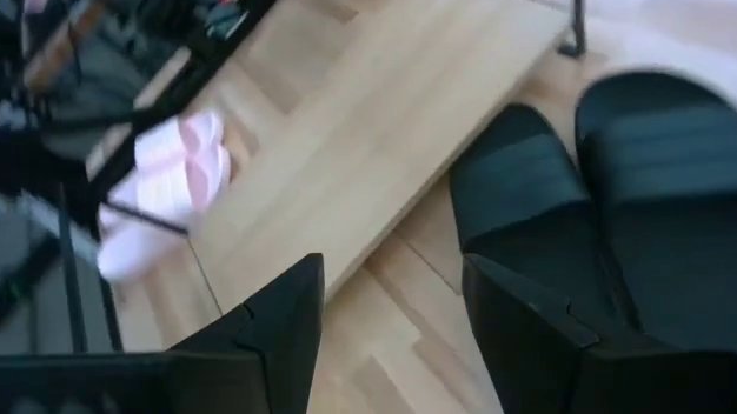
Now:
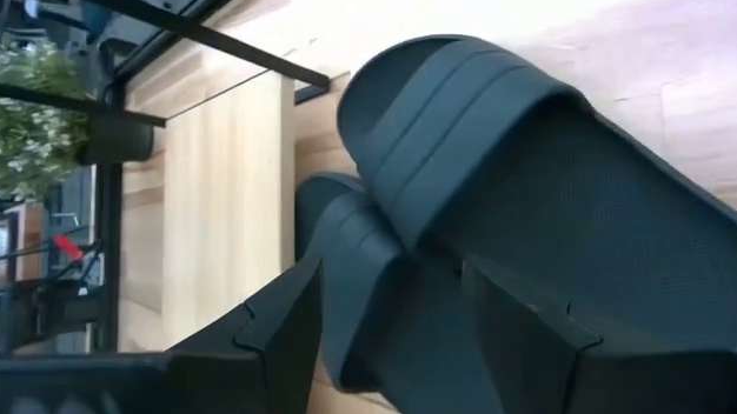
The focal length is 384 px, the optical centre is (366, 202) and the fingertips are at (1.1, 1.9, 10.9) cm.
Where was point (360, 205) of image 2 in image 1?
[562, 155]
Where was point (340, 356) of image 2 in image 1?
[478, 232]
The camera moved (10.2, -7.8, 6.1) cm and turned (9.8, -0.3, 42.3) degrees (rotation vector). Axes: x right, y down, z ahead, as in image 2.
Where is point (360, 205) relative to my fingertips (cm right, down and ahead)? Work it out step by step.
In image 1: (562, 155)
Lens distortion: small
Corrected for the turn = (562, 155) rotated by (-9.8, 0.3, -42.3) degrees = (500, 99)
Disparity in x = 500 − 360 = 140 px
Pixels from centre = 500 − 366 = 134 px
Depth = (focal length × move right − pixels from centre × move ahead) ÷ disparity = (384 × 10.2 − 134 × 6.1) ÷ 140 = (3916.8 − 817.4) ÷ 140 = 3099.4 ÷ 140 = 22.1 cm
Right of the camera = (x − centre x) × depth ÷ focal length = (360 − 366) × 22.1 ÷ 384 = -0.3 cm
Down from the camera = (y − centre y) × depth ÷ focal length = (205 − 202) × 22.1 ÷ 384 = 0.2 cm
Offset = (right, down, depth) − fingertips = (-0.3, 0.2, 22.1) − (1.1, 1.9, 10.9) = (-1.4, -1.7, 11.2) cm
Between the fingers? no
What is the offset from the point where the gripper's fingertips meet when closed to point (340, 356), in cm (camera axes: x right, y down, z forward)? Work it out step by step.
In image 1: (478, 232)
Lens distortion: small
Corrected for the turn = (478, 232) rotated by (-9.8, 0.3, -42.3) degrees = (495, 208)
Disparity in x = 495 − 340 = 155 px
Pixels from centre = 495 − 366 = 129 px
Depth = (focal length × move right − pixels from centre × move ahead) ÷ disparity = (384 × 10.2 − 129 × 6.1) ÷ 155 = (3916.8 − 786.9) ÷ 155 = 3129.9 ÷ 155 = 20.2 cm
Right of the camera = (x − centre x) × depth ÷ focal length = (340 − 366) × 20.2 ÷ 384 = -1.4 cm
Down from the camera = (y − centre y) × depth ÷ focal length = (356 − 202) × 20.2 ÷ 384 = 8.1 cm
Offset = (right, down, depth) − fingertips = (-1.4, 8.1, 20.2) − (1.1, 1.9, 10.9) = (-2.5, 6.2, 9.3) cm
Between the fingers? no
